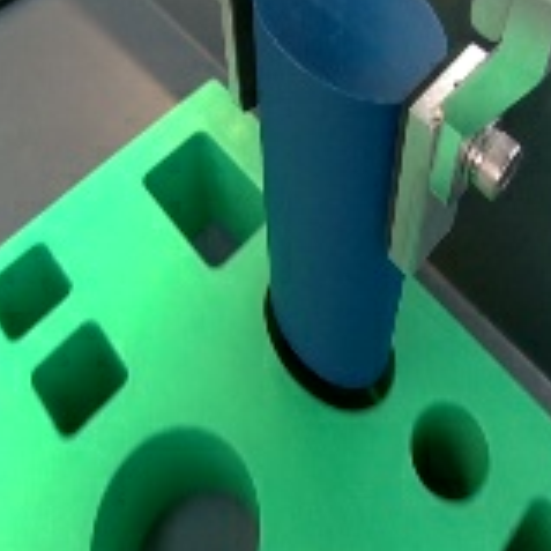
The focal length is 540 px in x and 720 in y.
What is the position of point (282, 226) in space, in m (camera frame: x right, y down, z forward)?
(0.002, -0.011, 0.155)

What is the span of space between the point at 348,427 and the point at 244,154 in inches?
4.13

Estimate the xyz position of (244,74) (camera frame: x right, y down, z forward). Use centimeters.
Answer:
(-0.9, -4.3, 15.5)

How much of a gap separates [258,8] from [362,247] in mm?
54

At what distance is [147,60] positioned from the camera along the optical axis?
34.6 cm

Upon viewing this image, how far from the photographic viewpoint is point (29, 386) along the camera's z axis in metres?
0.197

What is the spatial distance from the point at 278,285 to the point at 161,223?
7.4 cm

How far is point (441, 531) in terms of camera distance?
0.169 meters

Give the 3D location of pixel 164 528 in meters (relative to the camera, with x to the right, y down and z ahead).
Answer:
(-0.044, 0.076, 0.221)

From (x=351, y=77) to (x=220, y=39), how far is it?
23.3 cm

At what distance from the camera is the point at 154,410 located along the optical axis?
0.627 feet

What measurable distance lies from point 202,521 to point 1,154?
202mm

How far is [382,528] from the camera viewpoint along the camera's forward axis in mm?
171

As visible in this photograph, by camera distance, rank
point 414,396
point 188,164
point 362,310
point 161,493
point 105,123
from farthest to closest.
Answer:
point 105,123 → point 188,164 → point 161,493 → point 414,396 → point 362,310

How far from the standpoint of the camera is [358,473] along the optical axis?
0.585 feet

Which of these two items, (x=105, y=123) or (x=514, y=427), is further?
(x=105, y=123)

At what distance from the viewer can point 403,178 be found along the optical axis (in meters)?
0.125

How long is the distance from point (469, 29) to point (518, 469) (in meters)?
0.131

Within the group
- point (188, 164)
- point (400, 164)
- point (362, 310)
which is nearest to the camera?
point (400, 164)

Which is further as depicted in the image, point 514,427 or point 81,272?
point 81,272

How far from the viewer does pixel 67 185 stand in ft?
0.994

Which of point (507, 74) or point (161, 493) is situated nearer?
point (507, 74)

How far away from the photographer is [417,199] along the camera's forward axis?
12.5 centimetres
